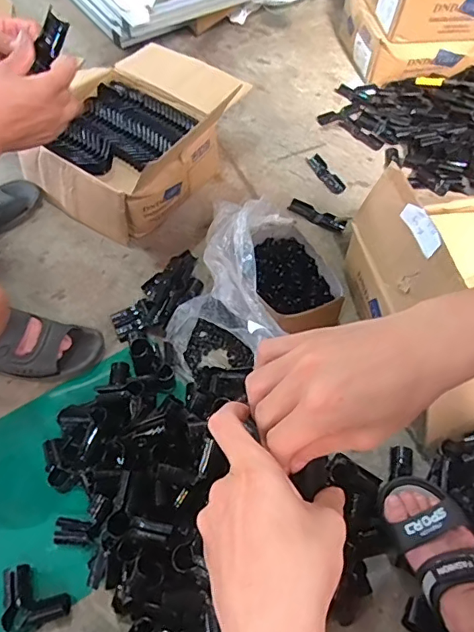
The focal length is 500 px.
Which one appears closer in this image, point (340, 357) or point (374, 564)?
point (340, 357)

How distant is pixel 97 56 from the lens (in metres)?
1.400

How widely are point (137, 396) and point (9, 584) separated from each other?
0.304 metres

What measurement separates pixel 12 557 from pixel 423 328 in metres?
0.680

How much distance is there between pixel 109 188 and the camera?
37.33 inches

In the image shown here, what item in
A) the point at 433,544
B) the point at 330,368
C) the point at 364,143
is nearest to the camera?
the point at 330,368

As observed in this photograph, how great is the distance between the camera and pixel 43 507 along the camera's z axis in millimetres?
755

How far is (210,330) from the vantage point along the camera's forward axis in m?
0.908

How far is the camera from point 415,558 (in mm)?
647

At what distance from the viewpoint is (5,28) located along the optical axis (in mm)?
656

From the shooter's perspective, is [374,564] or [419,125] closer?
[374,564]

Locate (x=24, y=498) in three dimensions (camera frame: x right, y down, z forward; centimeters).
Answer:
(-32.4, 27.9, 76.1)

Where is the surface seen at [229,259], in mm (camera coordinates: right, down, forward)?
(-12, -99, 875)

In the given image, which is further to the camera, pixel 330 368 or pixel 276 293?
pixel 276 293

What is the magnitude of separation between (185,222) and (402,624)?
800mm

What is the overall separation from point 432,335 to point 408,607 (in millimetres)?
530

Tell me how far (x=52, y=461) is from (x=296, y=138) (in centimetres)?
89.4

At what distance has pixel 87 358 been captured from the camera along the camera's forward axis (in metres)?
0.863

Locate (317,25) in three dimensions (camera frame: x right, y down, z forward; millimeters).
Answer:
(236, -856, 1473)

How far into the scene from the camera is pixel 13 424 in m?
0.826

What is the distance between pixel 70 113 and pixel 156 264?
0.419 metres

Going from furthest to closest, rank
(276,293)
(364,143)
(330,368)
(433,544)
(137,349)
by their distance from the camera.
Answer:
(364,143) → (276,293) → (137,349) → (433,544) → (330,368)

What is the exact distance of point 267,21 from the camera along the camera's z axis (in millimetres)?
1475
